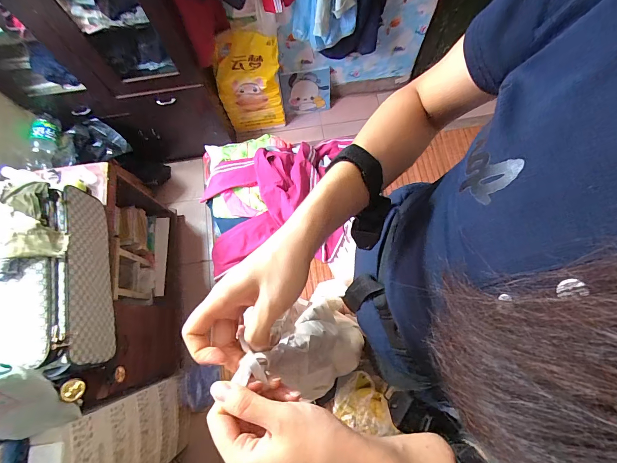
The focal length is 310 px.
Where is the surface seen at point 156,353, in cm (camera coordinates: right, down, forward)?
(-66.4, 53.1, 137.3)

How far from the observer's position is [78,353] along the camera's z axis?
0.862 metres

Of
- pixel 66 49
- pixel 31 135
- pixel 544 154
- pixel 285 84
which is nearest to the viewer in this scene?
pixel 544 154

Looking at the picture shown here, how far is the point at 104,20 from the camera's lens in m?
1.113

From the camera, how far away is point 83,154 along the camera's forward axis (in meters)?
1.426

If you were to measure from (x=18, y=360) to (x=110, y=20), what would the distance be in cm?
111.8

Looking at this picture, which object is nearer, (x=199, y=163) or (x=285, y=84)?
(x=285, y=84)

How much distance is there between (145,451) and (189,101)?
149.1 centimetres

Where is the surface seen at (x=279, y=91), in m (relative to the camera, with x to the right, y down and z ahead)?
(-0.157, -0.761, 1.704)

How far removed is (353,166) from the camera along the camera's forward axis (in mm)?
311

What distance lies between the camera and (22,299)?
2.677 ft

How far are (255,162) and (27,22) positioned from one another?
0.895m

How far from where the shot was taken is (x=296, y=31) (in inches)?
59.05

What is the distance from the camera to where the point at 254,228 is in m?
1.290

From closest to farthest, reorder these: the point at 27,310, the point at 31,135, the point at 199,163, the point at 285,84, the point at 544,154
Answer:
the point at 544,154
the point at 27,310
the point at 31,135
the point at 285,84
the point at 199,163

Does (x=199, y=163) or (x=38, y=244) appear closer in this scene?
(x=38, y=244)

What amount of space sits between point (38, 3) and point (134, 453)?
1542 mm

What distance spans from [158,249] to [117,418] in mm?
835

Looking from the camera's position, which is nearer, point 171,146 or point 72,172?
point 72,172

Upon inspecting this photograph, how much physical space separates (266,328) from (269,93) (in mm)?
1668

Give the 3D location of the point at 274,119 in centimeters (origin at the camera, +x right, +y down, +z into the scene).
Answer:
(-20.2, -67.6, 189.1)

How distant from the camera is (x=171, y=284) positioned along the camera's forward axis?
168.8 centimetres

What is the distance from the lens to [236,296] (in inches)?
10.12
